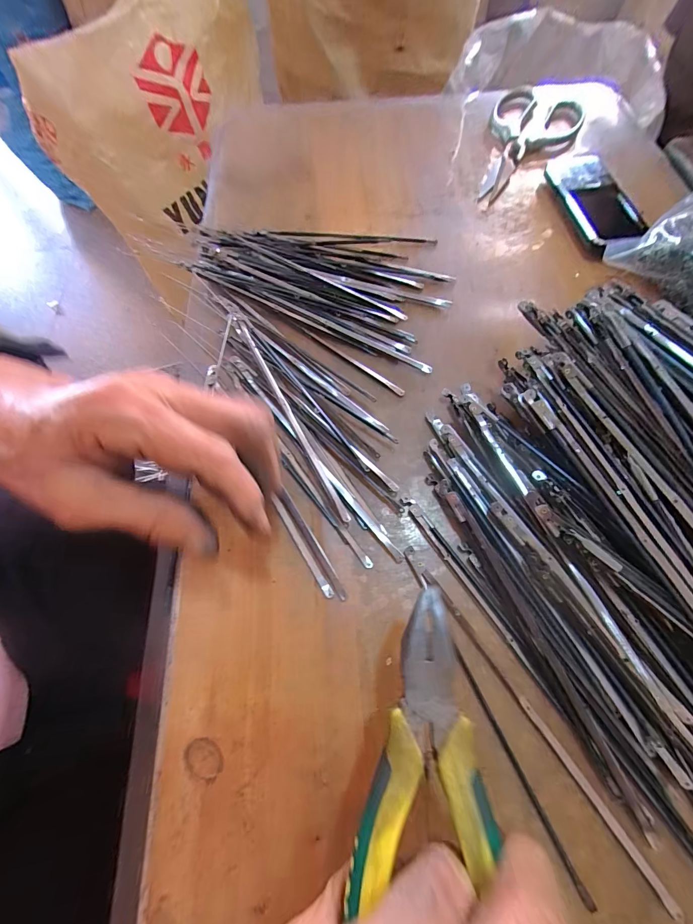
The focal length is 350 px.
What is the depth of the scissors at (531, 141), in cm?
38.0
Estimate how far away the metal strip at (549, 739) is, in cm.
18.4
